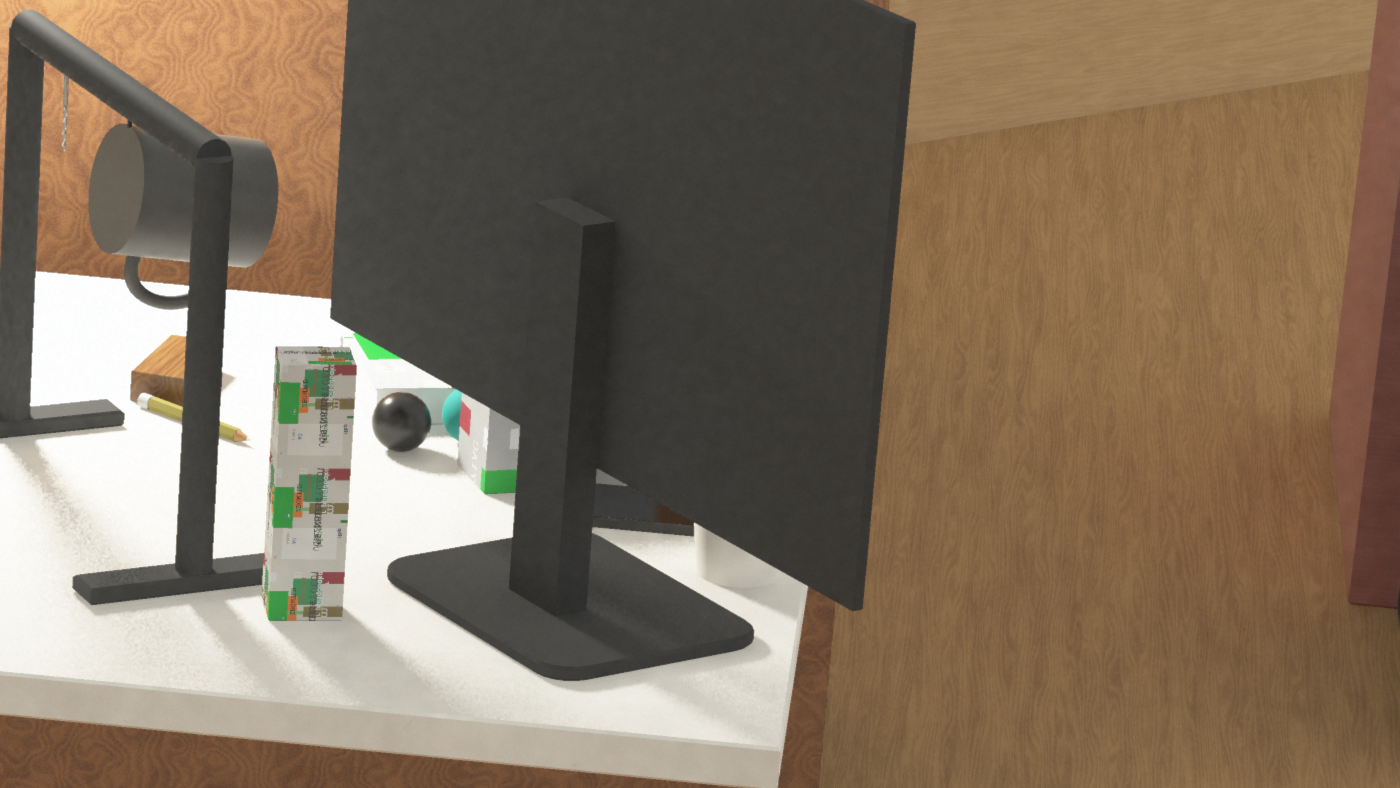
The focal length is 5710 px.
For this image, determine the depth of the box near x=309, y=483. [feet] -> 12.2
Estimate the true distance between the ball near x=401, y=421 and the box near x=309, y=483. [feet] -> 1.1
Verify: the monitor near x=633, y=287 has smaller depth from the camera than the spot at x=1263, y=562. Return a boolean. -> True
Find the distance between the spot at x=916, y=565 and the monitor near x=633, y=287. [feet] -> 8.7
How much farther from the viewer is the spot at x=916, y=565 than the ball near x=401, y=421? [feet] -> 7.4
